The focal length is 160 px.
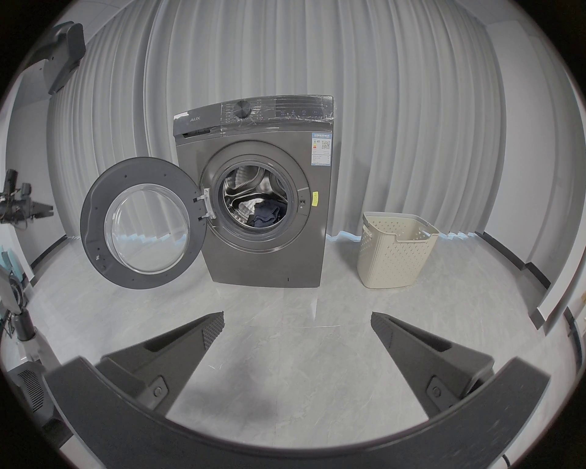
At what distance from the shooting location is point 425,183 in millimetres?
1031

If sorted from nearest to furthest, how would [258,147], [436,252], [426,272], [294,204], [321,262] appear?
[258,147] < [294,204] < [321,262] < [426,272] < [436,252]

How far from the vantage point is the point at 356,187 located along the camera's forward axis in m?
1.110

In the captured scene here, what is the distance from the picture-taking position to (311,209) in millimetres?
594

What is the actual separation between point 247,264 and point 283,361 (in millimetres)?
447

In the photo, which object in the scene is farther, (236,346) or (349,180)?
(349,180)

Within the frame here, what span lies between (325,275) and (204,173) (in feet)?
2.590

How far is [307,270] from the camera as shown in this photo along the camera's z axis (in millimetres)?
740

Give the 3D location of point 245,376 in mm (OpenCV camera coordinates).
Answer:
(-170, 501, 425)

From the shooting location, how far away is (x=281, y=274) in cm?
75.7

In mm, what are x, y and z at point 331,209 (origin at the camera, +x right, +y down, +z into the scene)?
(284, -189, 1185)

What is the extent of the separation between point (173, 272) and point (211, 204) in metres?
0.309

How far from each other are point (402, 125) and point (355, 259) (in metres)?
0.995

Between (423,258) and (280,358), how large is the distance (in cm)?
80.8

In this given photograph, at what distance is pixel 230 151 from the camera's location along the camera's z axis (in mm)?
502

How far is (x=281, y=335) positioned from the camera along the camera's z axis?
581 mm

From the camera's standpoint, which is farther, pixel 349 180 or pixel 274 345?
pixel 349 180

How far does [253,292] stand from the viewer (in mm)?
790

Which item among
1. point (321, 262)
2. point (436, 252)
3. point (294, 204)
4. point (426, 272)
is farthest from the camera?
point (436, 252)

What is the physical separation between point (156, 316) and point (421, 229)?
4.912ft

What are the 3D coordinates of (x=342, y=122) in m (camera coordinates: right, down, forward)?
(0.306, -0.710, 0.854)

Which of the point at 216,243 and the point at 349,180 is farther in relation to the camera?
the point at 349,180

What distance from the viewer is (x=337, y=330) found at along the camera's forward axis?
59.5 cm
